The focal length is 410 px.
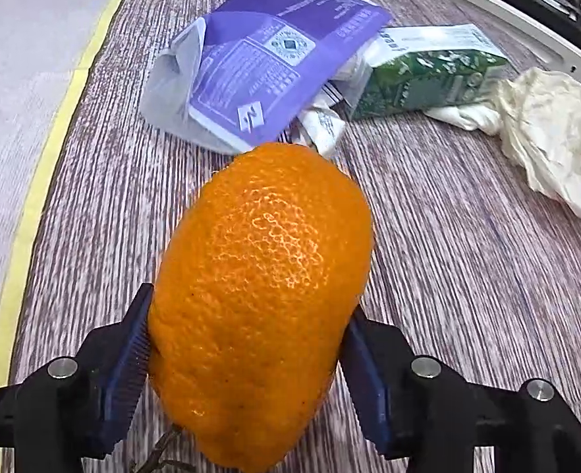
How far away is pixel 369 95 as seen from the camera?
0.749 ft

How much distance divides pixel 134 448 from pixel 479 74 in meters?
0.28

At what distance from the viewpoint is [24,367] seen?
0.12 m

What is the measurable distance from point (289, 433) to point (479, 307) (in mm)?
131

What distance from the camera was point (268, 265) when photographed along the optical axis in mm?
90

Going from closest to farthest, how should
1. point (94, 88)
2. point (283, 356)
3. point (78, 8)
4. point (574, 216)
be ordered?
point (283, 356)
point (94, 88)
point (574, 216)
point (78, 8)

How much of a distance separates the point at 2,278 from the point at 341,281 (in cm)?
14.2

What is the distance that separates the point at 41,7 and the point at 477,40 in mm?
365

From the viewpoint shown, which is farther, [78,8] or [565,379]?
[78,8]

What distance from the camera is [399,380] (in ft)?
0.26

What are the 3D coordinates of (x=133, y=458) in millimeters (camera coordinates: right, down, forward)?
(-52, 80, 119)

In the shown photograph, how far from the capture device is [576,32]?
0.50m

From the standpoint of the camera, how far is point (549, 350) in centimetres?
17.9

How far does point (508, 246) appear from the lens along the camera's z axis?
8.44 inches

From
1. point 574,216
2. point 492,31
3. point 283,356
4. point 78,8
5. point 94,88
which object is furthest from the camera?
point 492,31

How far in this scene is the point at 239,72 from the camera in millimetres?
181

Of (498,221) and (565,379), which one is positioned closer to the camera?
(565,379)

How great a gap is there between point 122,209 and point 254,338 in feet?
0.38

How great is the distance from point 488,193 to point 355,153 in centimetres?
9.3

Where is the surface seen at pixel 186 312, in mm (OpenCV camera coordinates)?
(-24, 18, 91)

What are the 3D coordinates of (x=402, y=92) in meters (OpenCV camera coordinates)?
(0.071, -0.087, 0.233)

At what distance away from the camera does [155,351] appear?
0.10 m

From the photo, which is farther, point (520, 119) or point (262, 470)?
point (520, 119)
